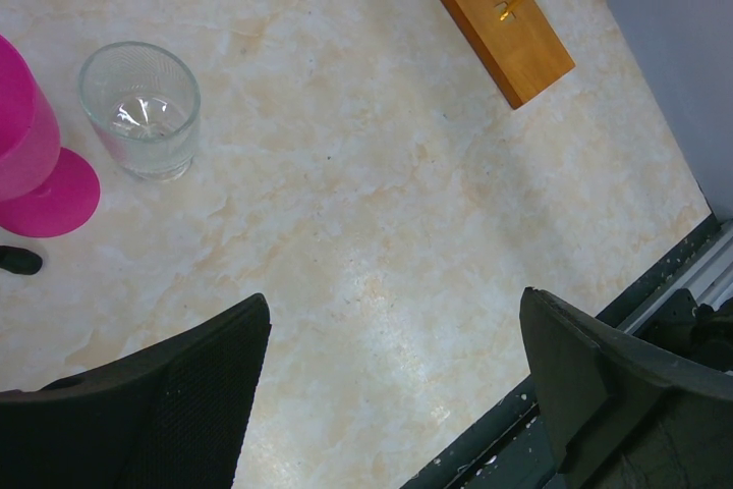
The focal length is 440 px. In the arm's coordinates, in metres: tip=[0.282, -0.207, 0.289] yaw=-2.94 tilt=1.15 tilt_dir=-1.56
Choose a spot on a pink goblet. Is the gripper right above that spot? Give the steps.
Pink goblet: at (29, 178)
Where the gripper would land: (280, 333)
Gap right in the picture: about -0.157 m
Gap up in the picture: about 0.073 m
Picture right, in the arm's axes = (cos(yaw), sin(yaw)) = (cos(-2.94), sin(-2.94)) = (-0.980, -0.200)
Picture up, in the arm's axes = (-sin(yaw), cos(yaw)) = (0.200, -0.980)
Move = gap right * picture right + gap up * picture up = -0.157 * (-0.980, -0.200) + 0.073 * (0.200, -0.980) = (0.168, -0.040) m
Goal = tip + move = (0.282, -0.207) + (0.168, -0.040) = (0.450, -0.247) m
Distance to move = sqrt(0.168^2 + (-0.040)^2) = 0.173 m
Lined up (within 0.02 m)? 0.173 >= 0.02, so no
